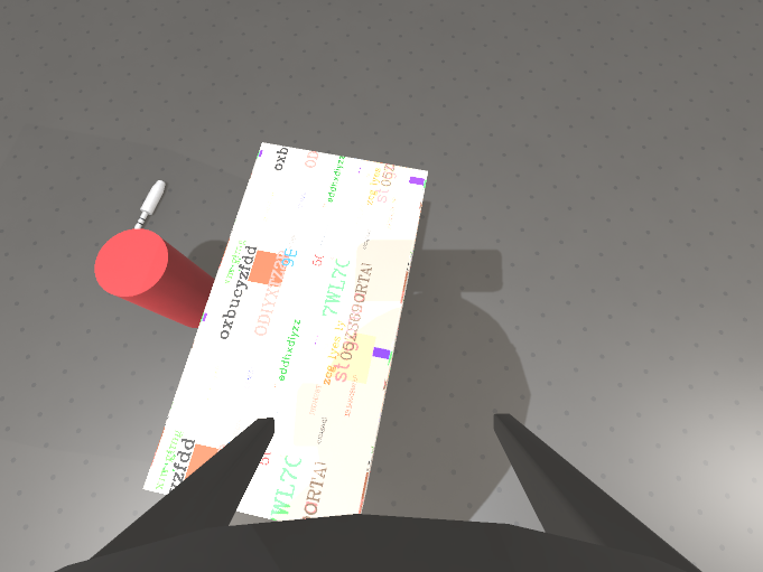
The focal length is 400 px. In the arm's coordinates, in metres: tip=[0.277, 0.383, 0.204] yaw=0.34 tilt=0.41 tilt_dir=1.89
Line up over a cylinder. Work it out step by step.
Cylinder: at (154, 275)
Spot straight below the gripper: (384, 416)
Gap right in the image ≈ -0.108 m
Gap up in the image ≈ 0.067 m
Image right, in the arm's axes = (cos(yaw), sin(yaw)) = (cos(0.34), sin(0.34)) = (0.943, 0.333)
Image up, in the arm's axes = (-sin(yaw), cos(yaw)) = (-0.333, 0.943)
Move = gap right × image right + gap up × image up = -0.108 × (0.943, 0.333) + 0.067 × (-0.333, 0.943) = (-0.124, 0.027) m
New position = tip + move = (0.277, 0.383) + (-0.124, 0.027) = (0.153, 0.410) m
Length of the move = √((-0.124)² + 0.027²) = 0.127 m
Already lined up (within 0.02 m)? 0.127 ≥ 0.02, so no
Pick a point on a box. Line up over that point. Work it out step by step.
Box: at (299, 331)
Spot straight below the gripper: (384, 416)
Gap right in the image ≈ -0.034 m
Gap up in the image ≈ 0.035 m
Image right, in the arm's axes = (cos(yaw), sin(yaw)) = (cos(0.34), sin(0.34)) = (0.943, 0.333)
Image up, in the arm's axes = (-sin(yaw), cos(yaw)) = (-0.333, 0.943)
Move = gap right × image right + gap up × image up = -0.034 × (0.943, 0.333) + 0.035 × (-0.333, 0.943) = (-0.044, 0.022) m
New position = tip + move = (0.277, 0.383) + (-0.044, 0.022) = (0.233, 0.405) m
Length of the move = √((-0.044)² + 0.022²) = 0.049 m
Already lined up (within 0.02 m)? 0.049 ≥ 0.02, so no
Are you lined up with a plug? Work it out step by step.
Plug: at (150, 202)
Spot straight below the gripper: (384, 416)
Gap right in the image ≈ -0.160 m
Gap up in the image ≈ 0.146 m
Image right, in the arm's axes = (cos(yaw), sin(yaw)) = (cos(0.34), sin(0.34)) = (0.943, 0.333)
Image up, in the arm's axes = (-sin(yaw), cos(yaw)) = (-0.333, 0.943)
Move = gap right × image right + gap up × image up = -0.160 × (0.943, 0.333) + 0.146 × (-0.333, 0.943) = (-0.199, 0.084) m
New position = tip + move = (0.277, 0.383) + (-0.199, 0.084) = (0.078, 0.467) m
Length of the move = √((-0.199)² + 0.084²) = 0.216 m
Lined up (within 0.02 m)? 0.216 ≥ 0.02, so no
